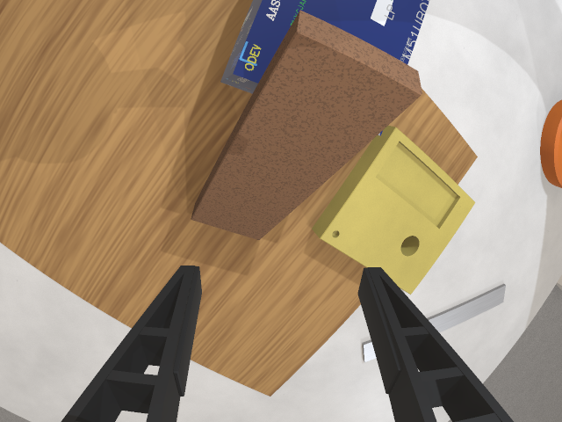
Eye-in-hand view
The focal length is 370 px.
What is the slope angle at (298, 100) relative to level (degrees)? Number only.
48

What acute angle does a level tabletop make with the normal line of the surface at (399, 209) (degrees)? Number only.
90

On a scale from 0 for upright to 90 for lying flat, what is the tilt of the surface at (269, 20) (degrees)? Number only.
90

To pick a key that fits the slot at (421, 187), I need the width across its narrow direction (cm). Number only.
3

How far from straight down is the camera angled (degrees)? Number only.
22

